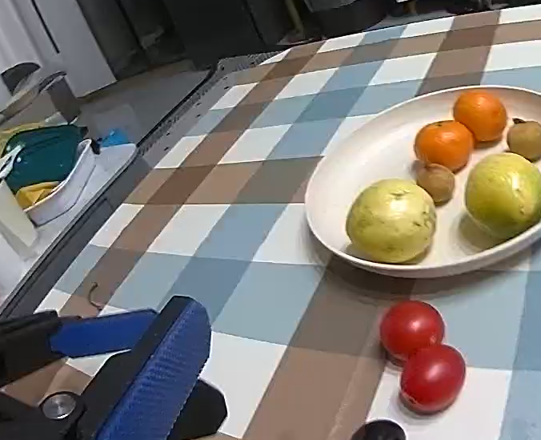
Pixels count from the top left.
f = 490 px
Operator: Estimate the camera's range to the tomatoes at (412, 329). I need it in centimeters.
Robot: 22.5 cm.
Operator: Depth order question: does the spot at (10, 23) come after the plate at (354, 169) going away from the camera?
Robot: Yep.
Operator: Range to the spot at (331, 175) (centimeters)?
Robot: 37.1 cm.
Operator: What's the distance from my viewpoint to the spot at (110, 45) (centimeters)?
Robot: 306.1 cm.
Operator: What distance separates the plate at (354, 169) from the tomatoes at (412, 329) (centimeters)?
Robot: 18.0 cm.
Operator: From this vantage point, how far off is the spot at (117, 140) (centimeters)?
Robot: 148.1 cm.
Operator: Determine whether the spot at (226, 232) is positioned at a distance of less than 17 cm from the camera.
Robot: Nope.
